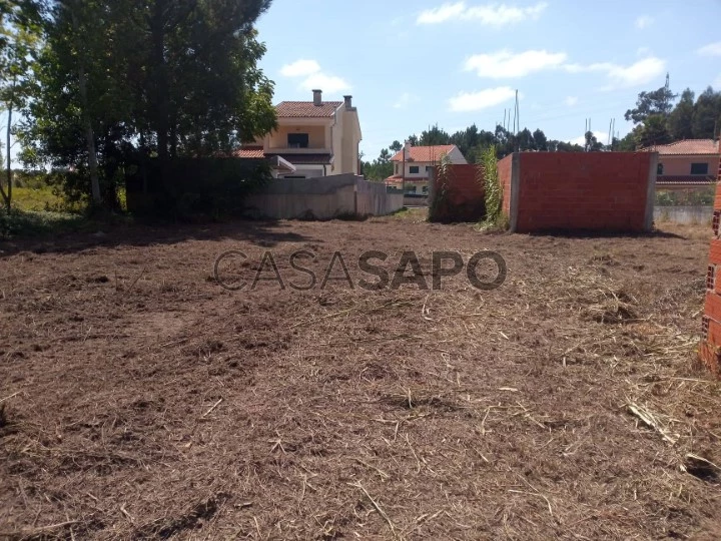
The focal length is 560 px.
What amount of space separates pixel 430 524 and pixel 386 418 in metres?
0.94

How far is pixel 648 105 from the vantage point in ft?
234

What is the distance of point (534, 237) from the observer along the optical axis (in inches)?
519

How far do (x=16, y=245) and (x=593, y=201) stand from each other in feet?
42.4

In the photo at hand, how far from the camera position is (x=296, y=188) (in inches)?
774

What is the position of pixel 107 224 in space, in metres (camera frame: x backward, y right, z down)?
(-14.26, -6.48, -1.17)

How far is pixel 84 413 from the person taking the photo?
313cm

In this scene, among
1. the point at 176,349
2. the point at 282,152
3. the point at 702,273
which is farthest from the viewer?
the point at 282,152

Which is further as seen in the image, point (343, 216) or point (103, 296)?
point (343, 216)

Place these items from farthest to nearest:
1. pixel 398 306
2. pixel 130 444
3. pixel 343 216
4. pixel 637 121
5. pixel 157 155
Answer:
pixel 637 121 → pixel 343 216 → pixel 157 155 → pixel 398 306 → pixel 130 444

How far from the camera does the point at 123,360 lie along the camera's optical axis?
160 inches

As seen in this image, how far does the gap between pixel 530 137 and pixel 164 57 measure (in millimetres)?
52223

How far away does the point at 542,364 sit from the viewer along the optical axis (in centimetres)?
404

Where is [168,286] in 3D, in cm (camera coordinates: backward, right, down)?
(-668, -230, 19)

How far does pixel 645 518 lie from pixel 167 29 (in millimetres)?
16857

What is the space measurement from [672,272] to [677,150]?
38.2m

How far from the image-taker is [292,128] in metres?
35.7

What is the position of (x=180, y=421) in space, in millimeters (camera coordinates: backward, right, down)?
(-3094, -999, 838)

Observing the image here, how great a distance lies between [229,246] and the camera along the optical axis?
36.1 ft

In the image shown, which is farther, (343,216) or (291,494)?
(343,216)

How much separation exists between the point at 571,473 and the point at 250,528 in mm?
1486

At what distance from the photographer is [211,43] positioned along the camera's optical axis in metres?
15.9

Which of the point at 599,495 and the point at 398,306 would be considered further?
the point at 398,306
